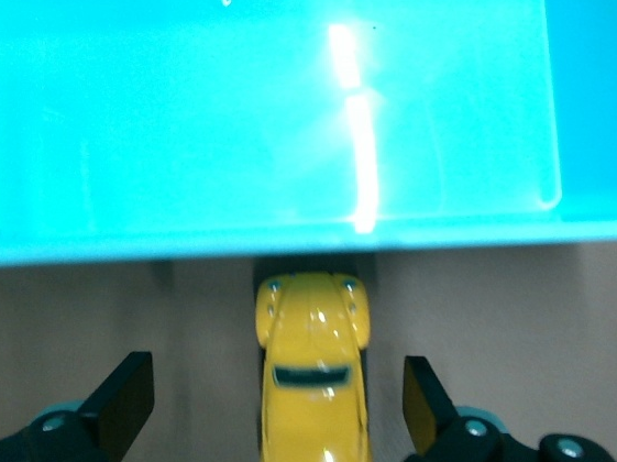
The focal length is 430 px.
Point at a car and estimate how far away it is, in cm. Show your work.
Location: (315, 377)
Endpoints: (262, 376), (364, 374)
Size in the image = √((364 − 262)² + (376 − 374)²) = 102 px
True size ≈ 4.0 cm
Distance = focal length × true size / size in the image = 430 × 4.0 / 102 = 16.9 cm
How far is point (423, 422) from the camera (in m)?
0.124
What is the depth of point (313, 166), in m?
0.192
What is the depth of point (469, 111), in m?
0.192
